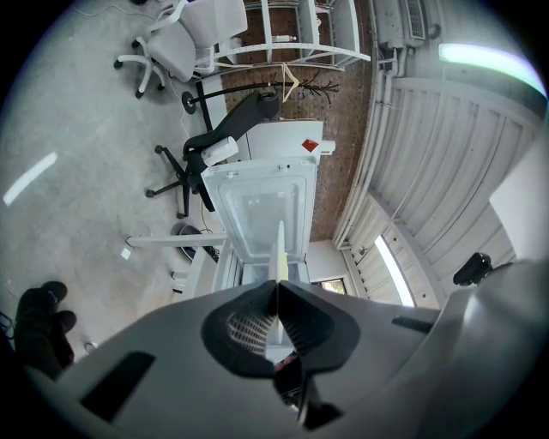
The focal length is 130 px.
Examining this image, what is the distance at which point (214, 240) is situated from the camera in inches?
16.26

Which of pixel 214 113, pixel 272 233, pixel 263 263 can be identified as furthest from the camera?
pixel 214 113

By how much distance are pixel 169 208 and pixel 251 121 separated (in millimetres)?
939

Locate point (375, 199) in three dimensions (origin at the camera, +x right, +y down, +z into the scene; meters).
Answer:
(1.598, -0.266, 1.797)

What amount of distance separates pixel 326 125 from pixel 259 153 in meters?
1.086

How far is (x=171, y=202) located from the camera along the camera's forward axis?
0.921m

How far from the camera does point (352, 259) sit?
2.769 metres

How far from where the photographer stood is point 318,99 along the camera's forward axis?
1266mm

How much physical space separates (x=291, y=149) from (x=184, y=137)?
1046 millimetres

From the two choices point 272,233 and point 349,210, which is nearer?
point 272,233

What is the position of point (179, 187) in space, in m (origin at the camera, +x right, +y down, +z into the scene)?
(-0.887, -0.259, 1.003)

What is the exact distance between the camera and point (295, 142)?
118.3cm

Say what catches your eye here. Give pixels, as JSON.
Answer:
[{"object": "plate", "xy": [280, 248]}]

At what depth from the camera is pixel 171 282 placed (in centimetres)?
88.0

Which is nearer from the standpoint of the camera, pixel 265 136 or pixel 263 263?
pixel 263 263

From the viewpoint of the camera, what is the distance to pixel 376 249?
6.627 ft

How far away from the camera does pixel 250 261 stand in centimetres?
40.0

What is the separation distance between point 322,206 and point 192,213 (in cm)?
221.8
